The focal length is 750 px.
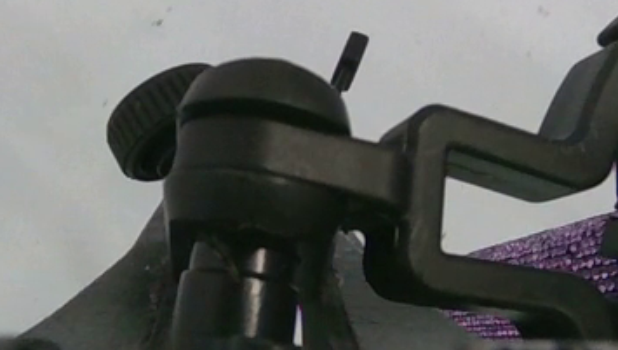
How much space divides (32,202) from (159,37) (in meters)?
0.115

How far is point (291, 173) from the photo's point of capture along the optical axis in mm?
98

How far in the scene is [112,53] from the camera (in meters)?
0.397

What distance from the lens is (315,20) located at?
427 mm

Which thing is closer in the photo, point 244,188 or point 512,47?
point 244,188

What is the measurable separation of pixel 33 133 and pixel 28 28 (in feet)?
0.219

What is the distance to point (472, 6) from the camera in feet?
1.474

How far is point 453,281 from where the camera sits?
0.360 feet

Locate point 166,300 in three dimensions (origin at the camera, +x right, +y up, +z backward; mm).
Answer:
(-18, -15, -92)

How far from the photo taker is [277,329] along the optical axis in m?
0.085

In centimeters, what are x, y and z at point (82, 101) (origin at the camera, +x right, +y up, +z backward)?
(-11.7, 3.8, -38.0)

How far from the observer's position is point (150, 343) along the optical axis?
0.079 meters

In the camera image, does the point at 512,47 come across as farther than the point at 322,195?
Yes

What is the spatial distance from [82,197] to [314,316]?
28.8cm

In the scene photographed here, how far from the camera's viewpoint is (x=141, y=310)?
0.088 meters

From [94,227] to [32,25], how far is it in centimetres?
12.6

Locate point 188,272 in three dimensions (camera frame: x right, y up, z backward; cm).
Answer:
(-1.5, -1.2, -9.1)

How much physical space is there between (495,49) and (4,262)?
0.288 metres

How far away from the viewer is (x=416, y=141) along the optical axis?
0.112 metres

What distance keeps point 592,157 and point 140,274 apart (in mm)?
73
